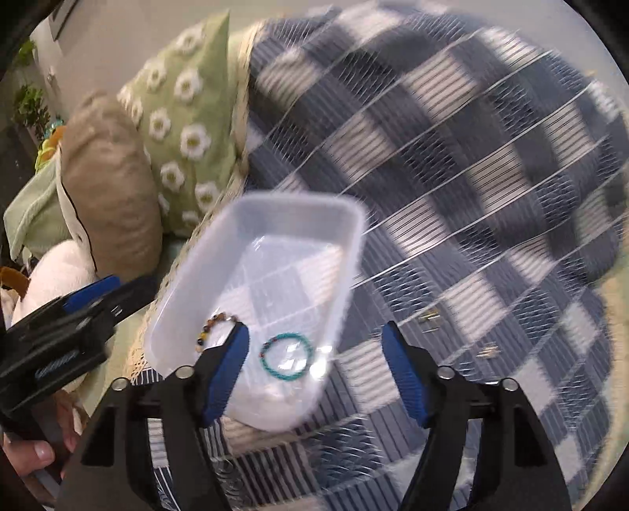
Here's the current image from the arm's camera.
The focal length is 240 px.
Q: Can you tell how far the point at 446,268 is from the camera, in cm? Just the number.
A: 29.7
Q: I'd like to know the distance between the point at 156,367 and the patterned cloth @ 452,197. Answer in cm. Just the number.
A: 42.6
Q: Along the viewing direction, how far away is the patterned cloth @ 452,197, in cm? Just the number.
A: 29.0
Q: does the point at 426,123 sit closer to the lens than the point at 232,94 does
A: yep
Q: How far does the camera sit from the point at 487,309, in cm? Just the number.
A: 24.8
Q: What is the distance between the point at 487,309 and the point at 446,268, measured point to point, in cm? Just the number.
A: 8.3
